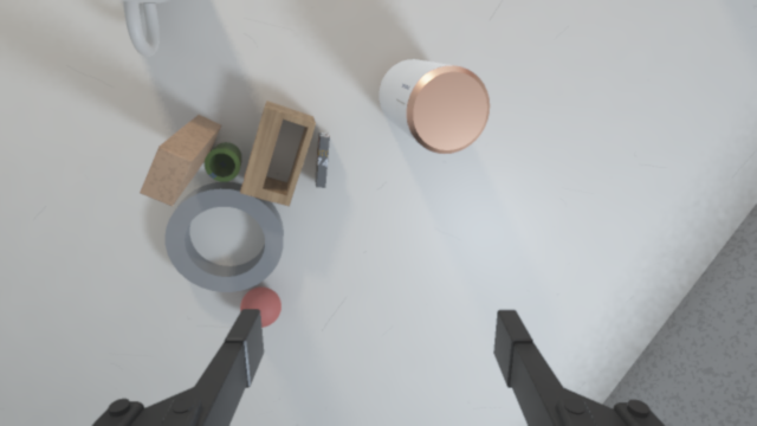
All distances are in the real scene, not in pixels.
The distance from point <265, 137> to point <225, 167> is 65 millimeters.
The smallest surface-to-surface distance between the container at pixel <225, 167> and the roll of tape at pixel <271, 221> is 10 millimeters.
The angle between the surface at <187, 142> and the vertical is 0°.
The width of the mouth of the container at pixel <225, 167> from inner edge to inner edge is 23 millimeters.
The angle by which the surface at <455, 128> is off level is 0°.
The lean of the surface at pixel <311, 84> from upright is 90°.
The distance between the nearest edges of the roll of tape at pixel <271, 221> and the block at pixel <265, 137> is 5 millimeters.
